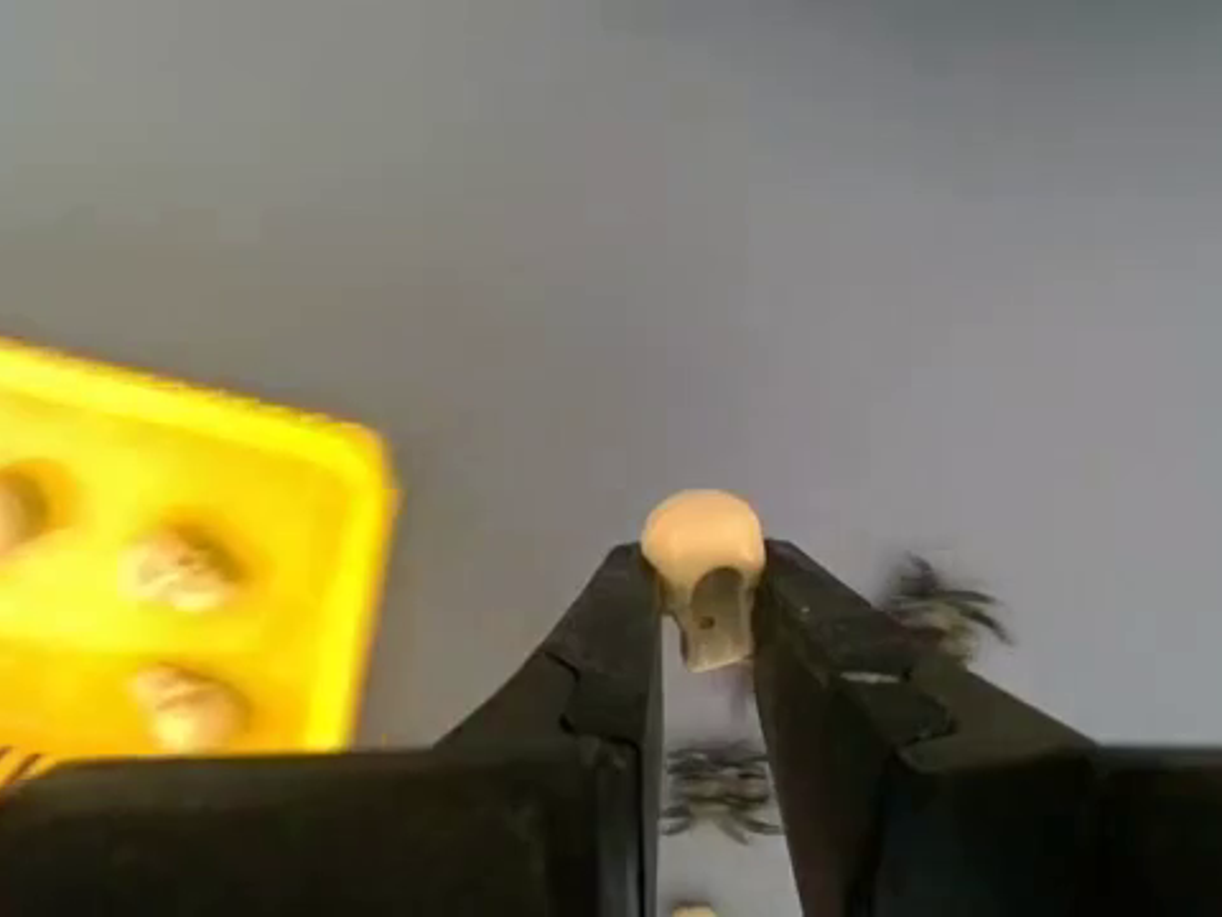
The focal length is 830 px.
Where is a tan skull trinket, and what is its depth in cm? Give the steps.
Position in the image: (701, 561)
Edges: (684, 493), (748, 657)
Size in pixels = √((748 − 684)² + (657 − 493)²) = 176 px
Real size ≈ 2.2 cm
Distance from the camera = focal length × real size ÷ size in pixels = 830 × 2.2 ÷ 176 = 10.4 cm
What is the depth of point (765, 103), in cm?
16.6
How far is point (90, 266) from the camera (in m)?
0.172
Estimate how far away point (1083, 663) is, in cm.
19.1
